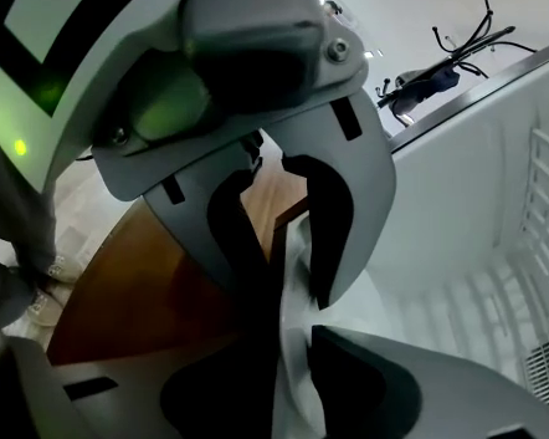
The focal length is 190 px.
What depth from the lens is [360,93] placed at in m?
0.069

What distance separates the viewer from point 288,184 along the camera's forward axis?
293mm

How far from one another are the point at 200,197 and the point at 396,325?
28.8 centimetres

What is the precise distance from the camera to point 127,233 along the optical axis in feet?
0.424

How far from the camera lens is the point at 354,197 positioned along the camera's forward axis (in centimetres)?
9.0

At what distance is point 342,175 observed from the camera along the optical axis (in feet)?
0.279

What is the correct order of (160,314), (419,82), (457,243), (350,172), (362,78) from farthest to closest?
(419,82) → (457,243) → (160,314) → (350,172) → (362,78)

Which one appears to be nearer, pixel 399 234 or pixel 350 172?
pixel 350 172

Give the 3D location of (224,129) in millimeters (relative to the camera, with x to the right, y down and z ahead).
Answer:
(-21, -37, 74)

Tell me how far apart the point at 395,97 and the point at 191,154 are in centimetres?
81.0

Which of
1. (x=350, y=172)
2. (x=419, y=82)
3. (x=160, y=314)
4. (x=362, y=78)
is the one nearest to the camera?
(x=362, y=78)

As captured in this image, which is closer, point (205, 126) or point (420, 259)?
point (205, 126)

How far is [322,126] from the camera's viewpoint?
0.076 meters

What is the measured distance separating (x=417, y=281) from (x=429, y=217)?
11.2 cm

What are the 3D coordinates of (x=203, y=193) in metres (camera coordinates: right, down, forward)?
(-0.036, -0.013, 0.092)

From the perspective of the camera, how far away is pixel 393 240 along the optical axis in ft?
0.536

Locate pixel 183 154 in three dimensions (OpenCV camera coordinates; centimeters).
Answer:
(-4.2, -3.0, 8.1)

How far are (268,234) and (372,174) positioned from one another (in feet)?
0.426

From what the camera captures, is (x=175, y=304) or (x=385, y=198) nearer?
(x=385, y=198)

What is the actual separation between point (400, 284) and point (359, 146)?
0.211 metres

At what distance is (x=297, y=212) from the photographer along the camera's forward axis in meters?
0.182

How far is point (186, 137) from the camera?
7.3 cm

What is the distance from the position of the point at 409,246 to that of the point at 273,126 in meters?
0.178
